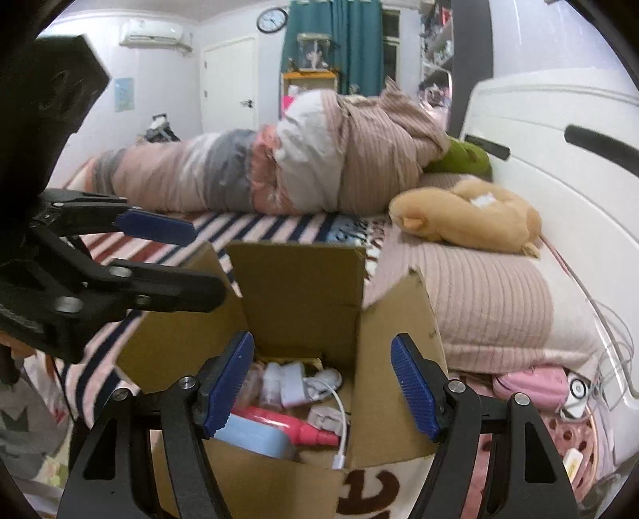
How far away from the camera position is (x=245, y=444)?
148 millimetres

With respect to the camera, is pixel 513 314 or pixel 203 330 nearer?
pixel 203 330

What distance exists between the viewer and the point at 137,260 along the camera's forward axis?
494mm

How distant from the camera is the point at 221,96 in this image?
2.502 metres

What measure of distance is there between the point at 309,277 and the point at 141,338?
152 mm

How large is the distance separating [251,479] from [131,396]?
10.5 centimetres

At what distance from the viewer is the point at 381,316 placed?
199mm

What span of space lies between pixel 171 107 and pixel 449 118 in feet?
9.922

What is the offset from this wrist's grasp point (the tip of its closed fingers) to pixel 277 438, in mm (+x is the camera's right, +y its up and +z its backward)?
(-33, -93, -30)

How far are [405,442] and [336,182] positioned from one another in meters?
0.571

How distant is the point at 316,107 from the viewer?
0.506m

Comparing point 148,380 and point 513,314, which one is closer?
point 148,380

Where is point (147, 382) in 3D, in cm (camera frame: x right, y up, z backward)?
(-12.0, -7.6, -12.9)

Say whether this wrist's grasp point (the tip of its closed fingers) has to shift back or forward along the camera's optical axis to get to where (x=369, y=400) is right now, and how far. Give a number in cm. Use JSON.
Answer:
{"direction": "forward", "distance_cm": 2.2}

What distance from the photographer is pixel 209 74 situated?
2.297m

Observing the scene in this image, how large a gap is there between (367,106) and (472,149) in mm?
379

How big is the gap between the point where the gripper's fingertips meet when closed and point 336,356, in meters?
0.166

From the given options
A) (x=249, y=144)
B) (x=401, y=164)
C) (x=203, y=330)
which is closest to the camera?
(x=203, y=330)

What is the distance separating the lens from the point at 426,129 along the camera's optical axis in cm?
52.1

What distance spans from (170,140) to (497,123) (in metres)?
2.669

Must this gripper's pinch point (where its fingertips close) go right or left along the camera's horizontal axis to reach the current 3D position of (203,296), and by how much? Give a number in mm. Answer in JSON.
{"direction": "left", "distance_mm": 50}

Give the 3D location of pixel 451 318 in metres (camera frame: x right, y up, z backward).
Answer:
(0.165, -0.056, -0.271)

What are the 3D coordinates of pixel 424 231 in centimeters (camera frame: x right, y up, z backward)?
(18.7, 7.5, -40.6)

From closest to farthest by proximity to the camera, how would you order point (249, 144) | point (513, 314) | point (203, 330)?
point (203, 330) → point (513, 314) → point (249, 144)

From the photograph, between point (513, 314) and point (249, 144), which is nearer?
point (513, 314)

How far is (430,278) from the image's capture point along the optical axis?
12.44 inches

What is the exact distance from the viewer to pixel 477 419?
0.054 m
